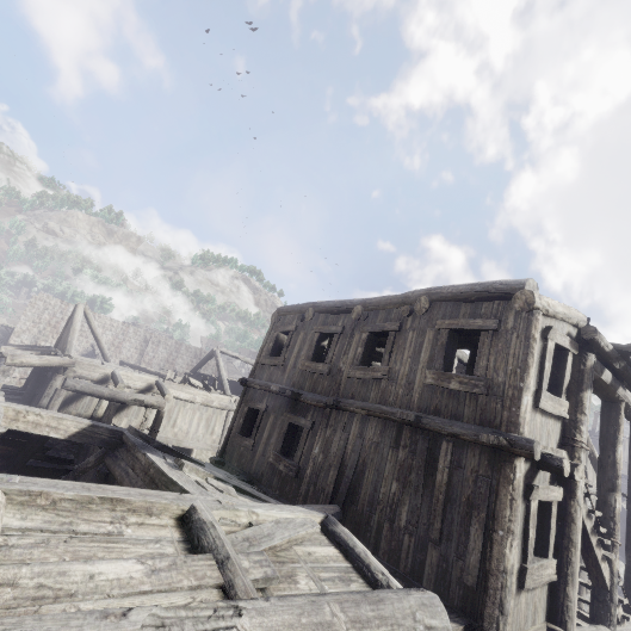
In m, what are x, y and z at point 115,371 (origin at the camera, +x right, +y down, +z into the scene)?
(-10.36, 2.96, 19.53)

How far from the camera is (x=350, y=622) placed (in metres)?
3.29

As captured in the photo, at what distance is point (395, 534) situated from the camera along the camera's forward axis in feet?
23.1

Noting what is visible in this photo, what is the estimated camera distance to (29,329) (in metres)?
30.1

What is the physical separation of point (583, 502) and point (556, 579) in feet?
5.30

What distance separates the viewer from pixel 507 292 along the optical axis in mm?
7321

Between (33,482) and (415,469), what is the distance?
19.5 ft

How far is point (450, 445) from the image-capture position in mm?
6902

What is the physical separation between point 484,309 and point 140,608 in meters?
7.11

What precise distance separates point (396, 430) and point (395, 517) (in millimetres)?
1622

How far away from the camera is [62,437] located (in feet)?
25.0

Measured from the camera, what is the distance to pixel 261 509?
17.0 ft

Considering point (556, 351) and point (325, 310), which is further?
point (325, 310)

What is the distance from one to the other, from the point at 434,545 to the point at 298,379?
584cm

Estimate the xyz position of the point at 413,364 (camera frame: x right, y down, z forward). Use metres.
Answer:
(2.14, 1.09, 8.36)

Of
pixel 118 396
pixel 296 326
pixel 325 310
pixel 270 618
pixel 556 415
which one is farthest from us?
pixel 118 396

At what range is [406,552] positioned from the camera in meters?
6.76

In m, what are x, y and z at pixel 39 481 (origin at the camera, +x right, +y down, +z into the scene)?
(-2.90, 1.75, 3.95)

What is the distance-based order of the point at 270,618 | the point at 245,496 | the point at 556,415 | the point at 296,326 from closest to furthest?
1. the point at 270,618
2. the point at 245,496
3. the point at 556,415
4. the point at 296,326

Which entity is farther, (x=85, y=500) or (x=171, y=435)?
(x=171, y=435)

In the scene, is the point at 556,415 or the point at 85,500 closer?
the point at 85,500

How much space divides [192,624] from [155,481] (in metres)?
3.72

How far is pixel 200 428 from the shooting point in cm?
2242
